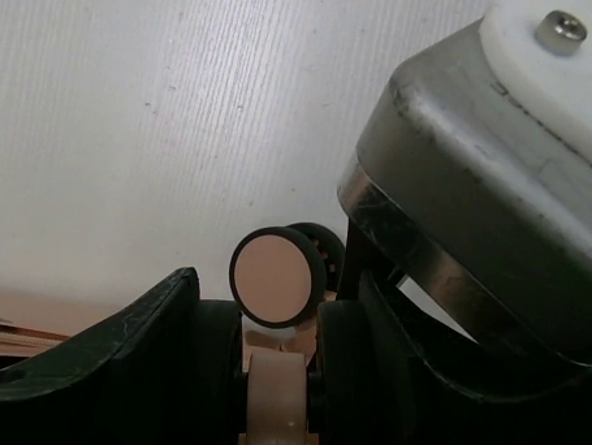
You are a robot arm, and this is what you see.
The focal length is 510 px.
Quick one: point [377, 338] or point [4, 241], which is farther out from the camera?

Point [4, 241]

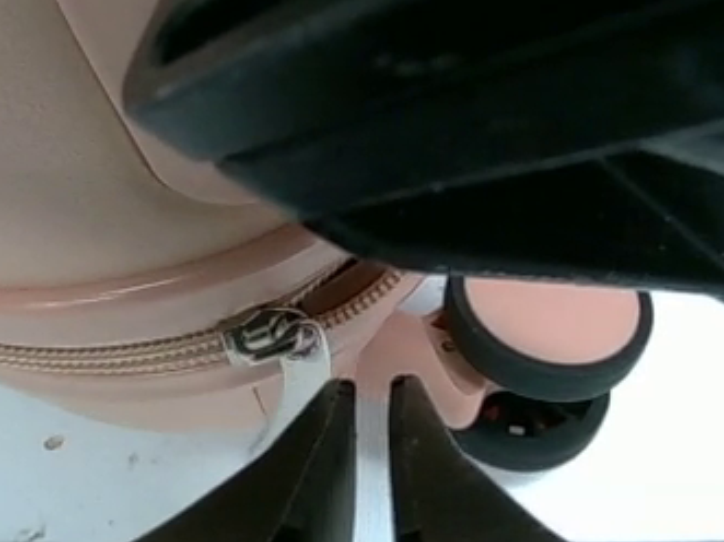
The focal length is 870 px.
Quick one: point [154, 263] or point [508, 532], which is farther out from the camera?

Point [154, 263]

